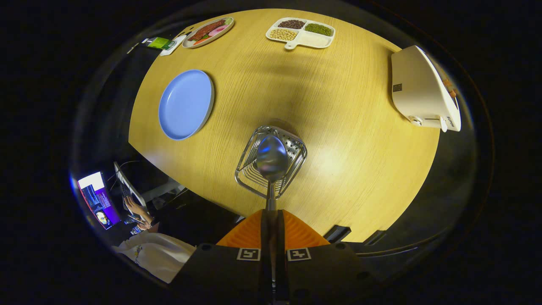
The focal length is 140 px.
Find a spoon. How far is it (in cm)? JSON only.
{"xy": [272, 156], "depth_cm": 15.9}
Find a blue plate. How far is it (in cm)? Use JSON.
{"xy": [185, 107], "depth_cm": 27.8}
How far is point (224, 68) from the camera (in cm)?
24.6
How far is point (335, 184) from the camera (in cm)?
25.4
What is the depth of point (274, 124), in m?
0.254
